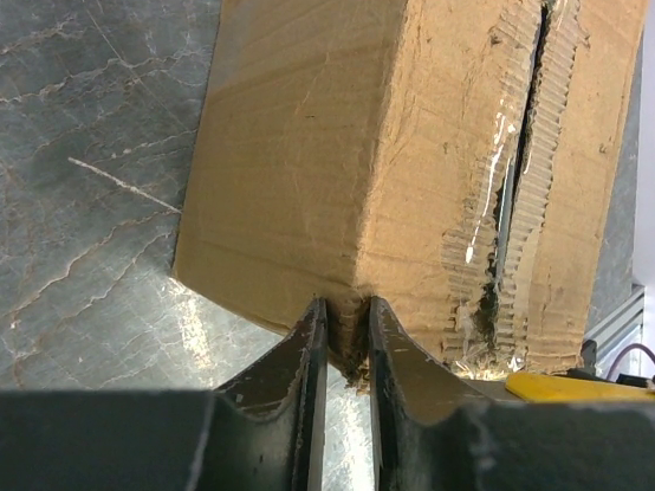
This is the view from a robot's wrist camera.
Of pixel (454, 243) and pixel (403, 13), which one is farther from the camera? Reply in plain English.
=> Of pixel (403, 13) and pixel (454, 243), the one farther from the camera is pixel (454, 243).
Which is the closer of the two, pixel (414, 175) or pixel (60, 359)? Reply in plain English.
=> Of pixel (414, 175) and pixel (60, 359), the camera is closer to pixel (414, 175).
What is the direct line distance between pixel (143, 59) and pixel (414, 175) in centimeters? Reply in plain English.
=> The 3D distance between pixel (143, 59) and pixel (414, 175) comes to 18.5 cm.
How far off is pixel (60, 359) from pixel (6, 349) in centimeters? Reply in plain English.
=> The straight-line distance between pixel (6, 349) and pixel (60, 359) is 2.5 cm.
